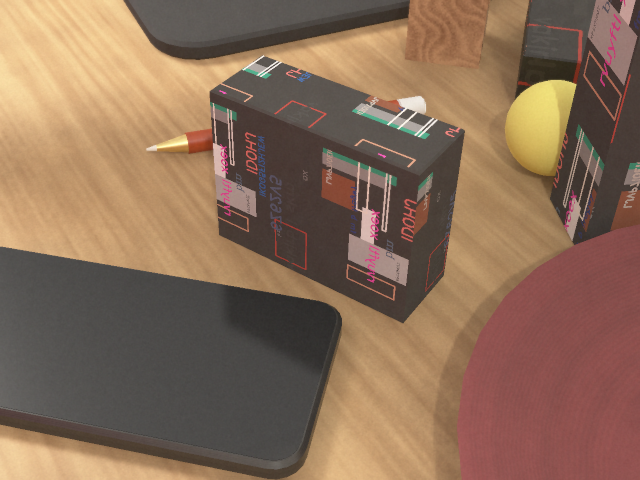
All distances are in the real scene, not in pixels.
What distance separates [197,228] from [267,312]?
0.062 metres

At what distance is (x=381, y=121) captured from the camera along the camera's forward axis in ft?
0.991

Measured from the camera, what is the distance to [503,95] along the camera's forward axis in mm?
441

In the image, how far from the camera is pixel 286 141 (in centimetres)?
30.7

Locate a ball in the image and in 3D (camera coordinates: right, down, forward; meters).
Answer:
(539, 125), at (0.088, -0.046, 0.367)

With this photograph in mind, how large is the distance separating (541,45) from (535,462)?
220 mm

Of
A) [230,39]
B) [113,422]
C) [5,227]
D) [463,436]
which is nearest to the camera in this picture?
[463,436]

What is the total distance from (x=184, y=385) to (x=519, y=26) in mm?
299

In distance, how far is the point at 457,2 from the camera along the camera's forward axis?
0.439 m

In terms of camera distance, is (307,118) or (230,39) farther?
(230,39)

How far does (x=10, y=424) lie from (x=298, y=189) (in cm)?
12.0

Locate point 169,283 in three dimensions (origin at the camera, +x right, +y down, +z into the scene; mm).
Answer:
(-53, 15, 326)

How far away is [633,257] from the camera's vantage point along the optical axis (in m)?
0.323

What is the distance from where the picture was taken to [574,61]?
40.9cm

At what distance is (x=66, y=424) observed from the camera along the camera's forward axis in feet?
0.918

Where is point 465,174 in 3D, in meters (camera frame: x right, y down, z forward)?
(0.062, -0.028, 0.392)

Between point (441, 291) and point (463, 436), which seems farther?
point (441, 291)

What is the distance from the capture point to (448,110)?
1.410 feet
